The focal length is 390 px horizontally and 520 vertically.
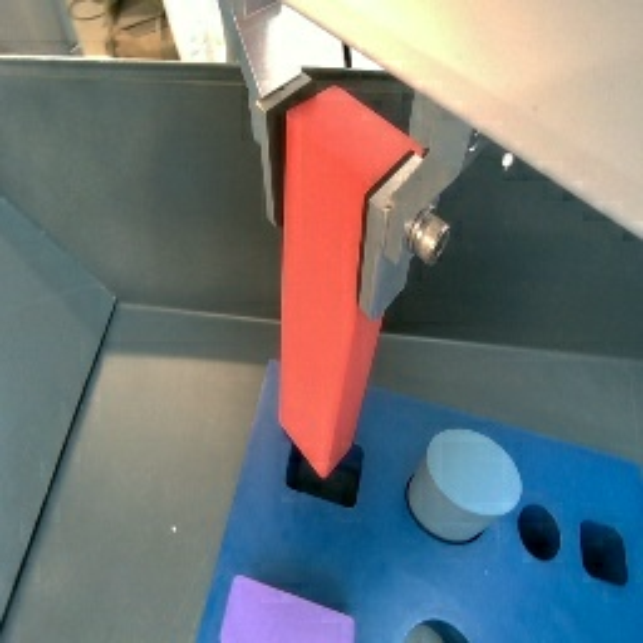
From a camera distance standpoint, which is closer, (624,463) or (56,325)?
(624,463)

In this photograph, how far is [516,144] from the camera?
7.1 cm

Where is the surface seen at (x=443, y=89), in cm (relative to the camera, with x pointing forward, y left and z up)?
(7.6, -2.5, 3.4)

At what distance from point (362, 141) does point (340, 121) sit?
1.0cm

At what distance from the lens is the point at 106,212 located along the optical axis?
29.7cm

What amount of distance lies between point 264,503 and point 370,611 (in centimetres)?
7.1

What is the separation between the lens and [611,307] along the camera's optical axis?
283 millimetres

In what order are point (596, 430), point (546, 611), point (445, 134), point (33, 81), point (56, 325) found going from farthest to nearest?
1. point (56, 325)
2. point (596, 430)
3. point (33, 81)
4. point (546, 611)
5. point (445, 134)

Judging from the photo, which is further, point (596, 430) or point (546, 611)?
point (596, 430)

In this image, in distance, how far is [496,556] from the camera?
0.210 metres

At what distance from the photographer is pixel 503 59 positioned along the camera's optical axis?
6.8 cm

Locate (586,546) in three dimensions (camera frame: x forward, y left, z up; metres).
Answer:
(0.231, -0.162, -0.101)

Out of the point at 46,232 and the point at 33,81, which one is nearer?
the point at 33,81

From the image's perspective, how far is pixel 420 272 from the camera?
29.1 cm

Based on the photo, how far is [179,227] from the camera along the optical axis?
29.6cm

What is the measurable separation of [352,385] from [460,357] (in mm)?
170

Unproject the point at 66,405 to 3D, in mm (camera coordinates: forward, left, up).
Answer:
(298, 190, -49)

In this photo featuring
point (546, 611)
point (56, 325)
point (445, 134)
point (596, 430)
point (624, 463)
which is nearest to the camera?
point (445, 134)

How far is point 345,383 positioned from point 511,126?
10.9 cm

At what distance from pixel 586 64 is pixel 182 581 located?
0.282 meters

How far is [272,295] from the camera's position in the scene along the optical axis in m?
0.321

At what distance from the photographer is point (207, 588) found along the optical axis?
25.3cm

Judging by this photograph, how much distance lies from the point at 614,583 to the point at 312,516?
16.5 centimetres
